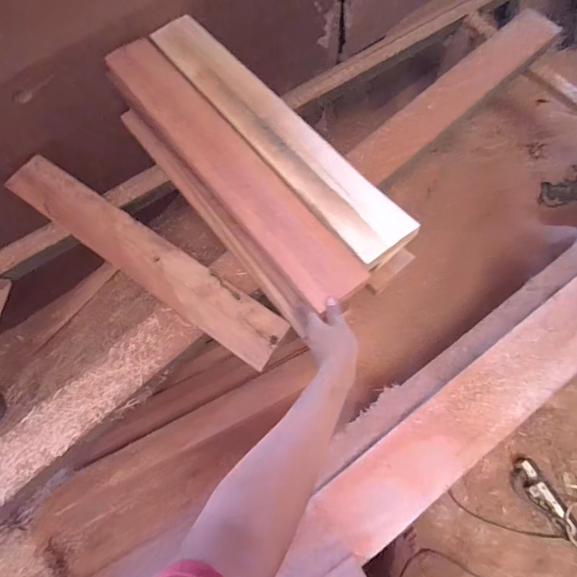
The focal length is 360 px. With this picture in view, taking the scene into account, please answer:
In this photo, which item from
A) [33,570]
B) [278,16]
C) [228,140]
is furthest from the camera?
[278,16]

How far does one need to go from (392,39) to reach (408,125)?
390 millimetres

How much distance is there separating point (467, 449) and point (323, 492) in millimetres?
264

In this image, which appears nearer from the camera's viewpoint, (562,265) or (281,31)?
(562,265)

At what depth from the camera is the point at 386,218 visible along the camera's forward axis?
625 millimetres

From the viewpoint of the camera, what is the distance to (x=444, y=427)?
0.650m

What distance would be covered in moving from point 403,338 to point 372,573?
2.305 feet

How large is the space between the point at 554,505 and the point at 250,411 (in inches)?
40.52

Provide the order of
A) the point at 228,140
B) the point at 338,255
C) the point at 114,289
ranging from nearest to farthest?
the point at 338,255 < the point at 228,140 < the point at 114,289

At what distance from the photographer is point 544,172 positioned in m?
1.253

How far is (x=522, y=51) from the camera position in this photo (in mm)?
957

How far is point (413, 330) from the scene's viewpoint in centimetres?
96.0

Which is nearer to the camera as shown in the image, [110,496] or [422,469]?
[422,469]

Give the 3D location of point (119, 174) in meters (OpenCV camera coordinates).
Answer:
(-0.542, -0.364, 1.161)

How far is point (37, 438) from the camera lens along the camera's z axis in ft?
2.388

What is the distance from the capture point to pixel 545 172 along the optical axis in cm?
125.0

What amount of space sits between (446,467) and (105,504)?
862mm

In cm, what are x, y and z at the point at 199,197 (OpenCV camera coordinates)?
(-19.8, -20.3, 80.8)

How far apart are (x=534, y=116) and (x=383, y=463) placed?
1294 mm

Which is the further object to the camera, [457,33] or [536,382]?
[457,33]

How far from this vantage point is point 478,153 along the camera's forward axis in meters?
1.330

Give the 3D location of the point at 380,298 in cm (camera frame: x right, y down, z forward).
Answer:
(25.7, 2.9, 100.9)

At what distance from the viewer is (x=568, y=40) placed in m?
1.510
